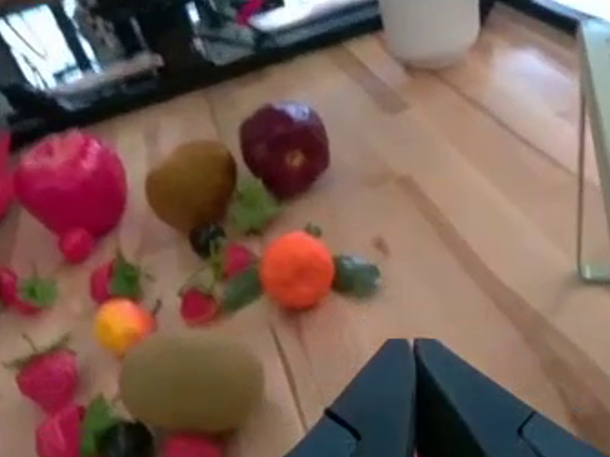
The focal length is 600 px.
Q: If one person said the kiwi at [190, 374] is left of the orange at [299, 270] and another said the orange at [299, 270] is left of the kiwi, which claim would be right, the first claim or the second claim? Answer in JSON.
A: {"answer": "the first claim"}
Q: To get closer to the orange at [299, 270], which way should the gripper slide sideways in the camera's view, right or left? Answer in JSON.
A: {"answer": "left"}
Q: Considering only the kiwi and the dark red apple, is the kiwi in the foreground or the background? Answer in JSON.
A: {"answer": "the foreground"}
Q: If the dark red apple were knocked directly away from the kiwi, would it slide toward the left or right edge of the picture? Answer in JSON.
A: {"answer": "right"}
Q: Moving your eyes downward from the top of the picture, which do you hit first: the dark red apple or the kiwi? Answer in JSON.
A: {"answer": "the dark red apple"}
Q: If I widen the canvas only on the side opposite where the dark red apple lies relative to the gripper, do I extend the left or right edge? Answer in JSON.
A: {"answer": "right"}
